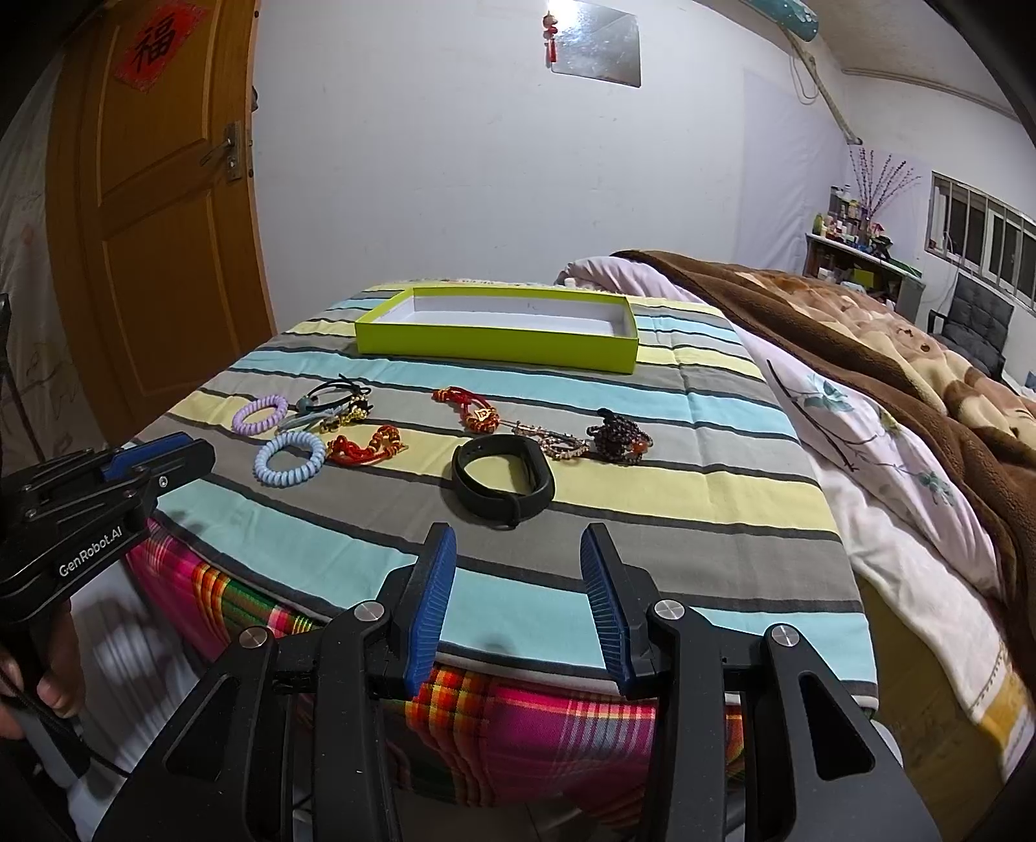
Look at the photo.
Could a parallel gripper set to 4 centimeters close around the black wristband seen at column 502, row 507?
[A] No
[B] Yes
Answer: [A]
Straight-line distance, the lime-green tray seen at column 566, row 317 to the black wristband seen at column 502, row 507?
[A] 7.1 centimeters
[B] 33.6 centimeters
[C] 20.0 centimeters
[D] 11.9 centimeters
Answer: [B]
